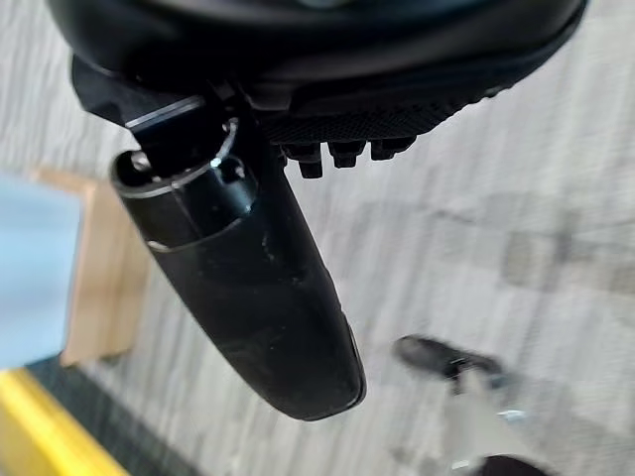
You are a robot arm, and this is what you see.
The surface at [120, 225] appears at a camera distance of 853 millimetres.
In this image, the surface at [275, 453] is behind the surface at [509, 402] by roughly 205 millimetres.
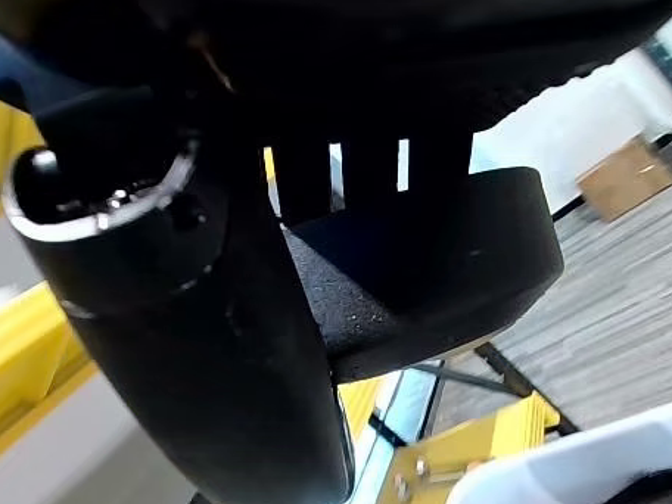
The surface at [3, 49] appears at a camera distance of 50 millimetres.
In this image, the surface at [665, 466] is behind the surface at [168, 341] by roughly 297 millimetres.
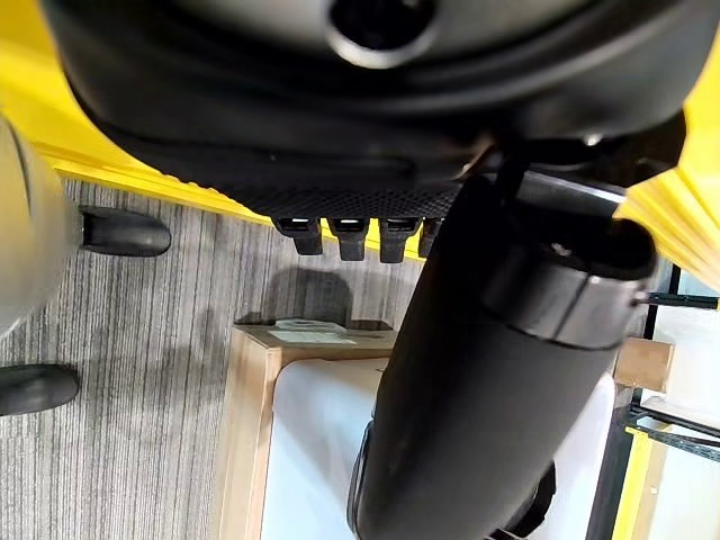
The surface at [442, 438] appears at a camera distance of 63 millimetres.
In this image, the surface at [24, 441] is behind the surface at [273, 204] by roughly 396 millimetres.
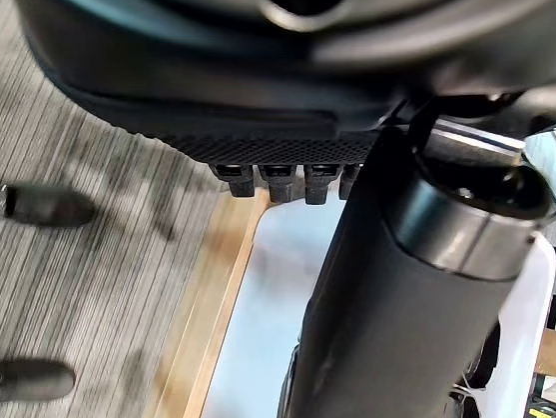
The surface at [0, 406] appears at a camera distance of 502 millimetres.
